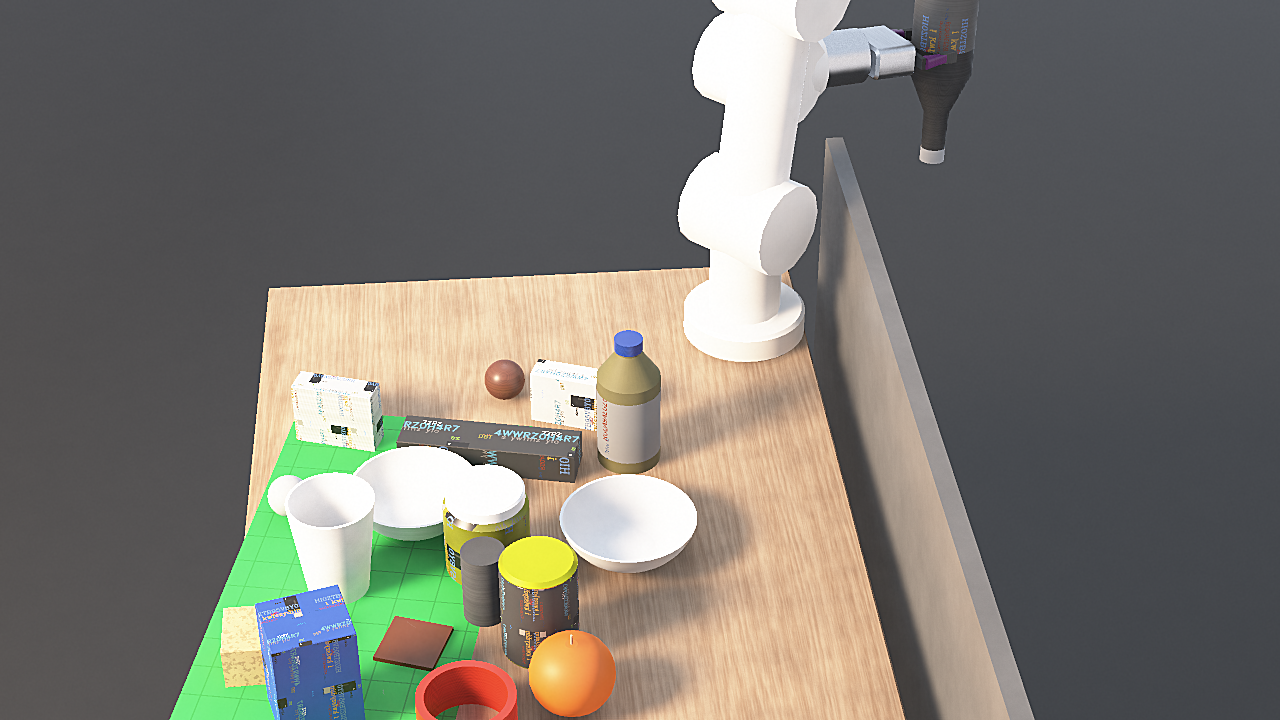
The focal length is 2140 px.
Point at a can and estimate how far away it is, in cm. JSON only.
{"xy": [536, 594], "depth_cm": 196.3}
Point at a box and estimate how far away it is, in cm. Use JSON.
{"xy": [564, 394], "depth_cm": 230.9}
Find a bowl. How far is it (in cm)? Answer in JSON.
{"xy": [628, 522], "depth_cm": 219.4}
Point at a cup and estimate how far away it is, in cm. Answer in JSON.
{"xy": [333, 531], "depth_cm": 202.7}
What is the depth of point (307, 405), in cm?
228.0
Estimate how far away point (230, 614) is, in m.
2.02
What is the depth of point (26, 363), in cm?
372.6
